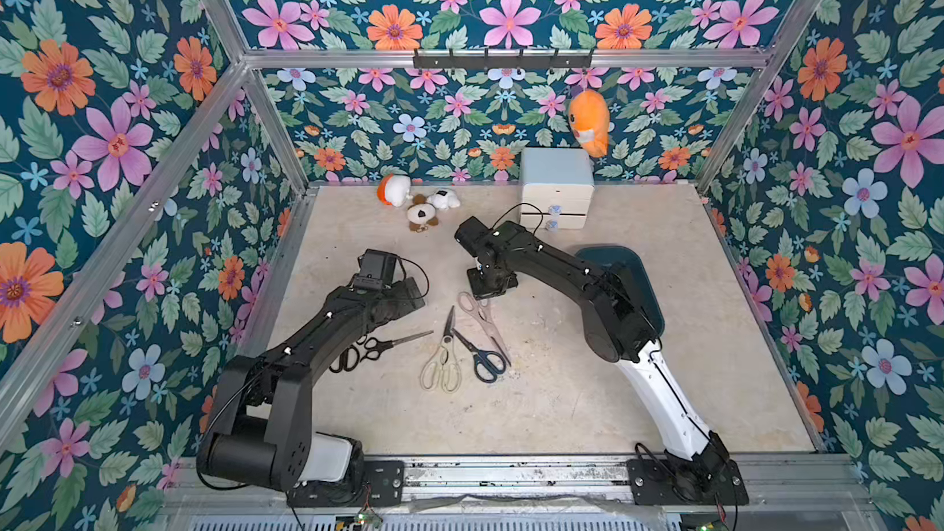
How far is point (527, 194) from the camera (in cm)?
102.8
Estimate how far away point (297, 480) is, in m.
0.46
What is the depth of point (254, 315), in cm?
102.5
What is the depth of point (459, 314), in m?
0.96
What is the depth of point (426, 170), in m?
1.24
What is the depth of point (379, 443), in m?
0.81
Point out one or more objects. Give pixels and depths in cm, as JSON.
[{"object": "cream kitchen scissors", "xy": [443, 371], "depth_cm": 87.8}, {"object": "white brown plush dog", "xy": [421, 214], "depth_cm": 111.3}]
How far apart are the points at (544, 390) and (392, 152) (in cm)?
73.3
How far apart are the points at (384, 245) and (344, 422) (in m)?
0.43
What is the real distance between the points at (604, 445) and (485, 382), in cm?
25.5
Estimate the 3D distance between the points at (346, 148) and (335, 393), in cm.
63.8
